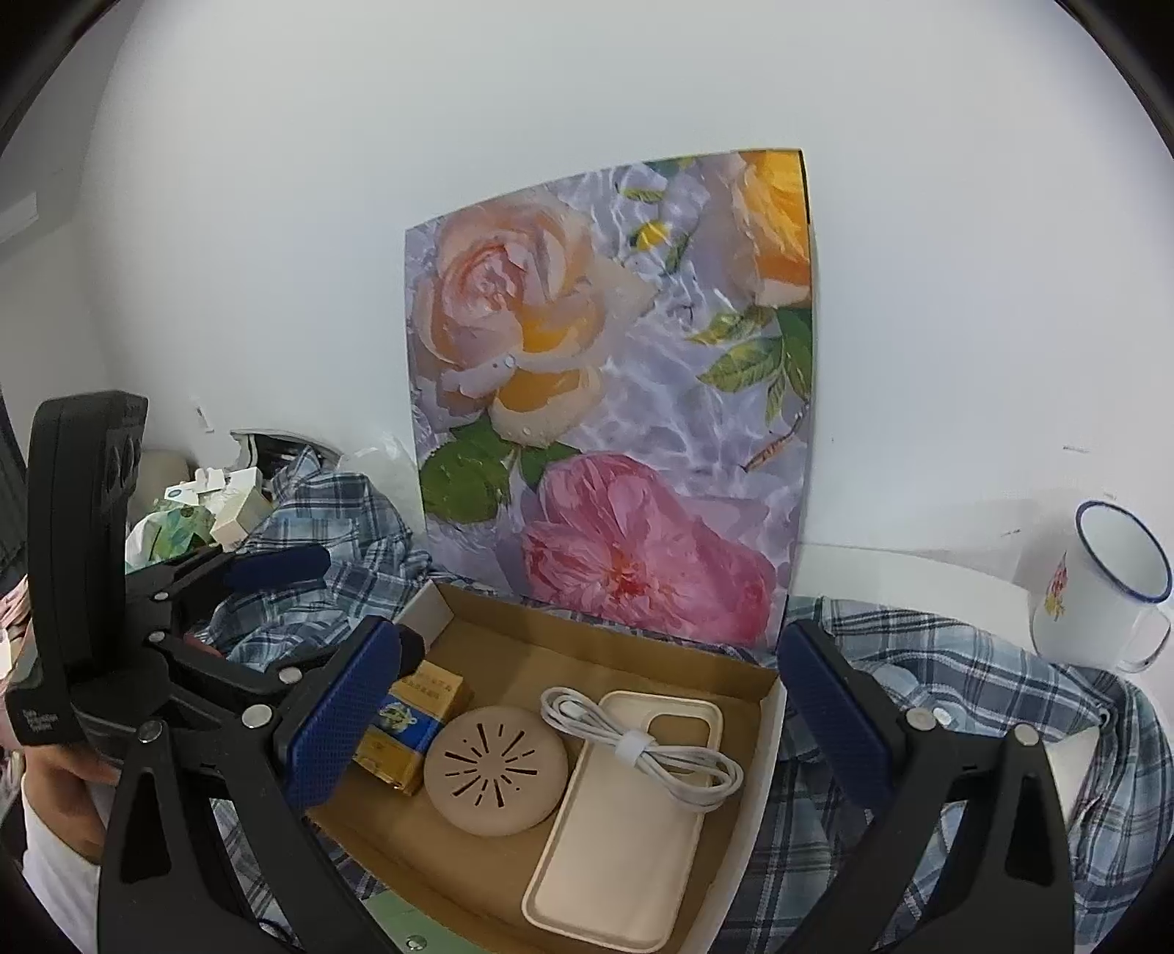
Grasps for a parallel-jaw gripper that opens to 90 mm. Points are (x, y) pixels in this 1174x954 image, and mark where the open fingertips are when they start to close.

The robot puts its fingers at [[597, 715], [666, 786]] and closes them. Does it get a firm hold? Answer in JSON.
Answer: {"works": false, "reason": "too_narrow"}

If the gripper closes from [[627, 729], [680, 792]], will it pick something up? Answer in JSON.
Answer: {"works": false, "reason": "too_narrow"}

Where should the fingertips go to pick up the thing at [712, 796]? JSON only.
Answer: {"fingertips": [[613, 784], [656, 727]]}

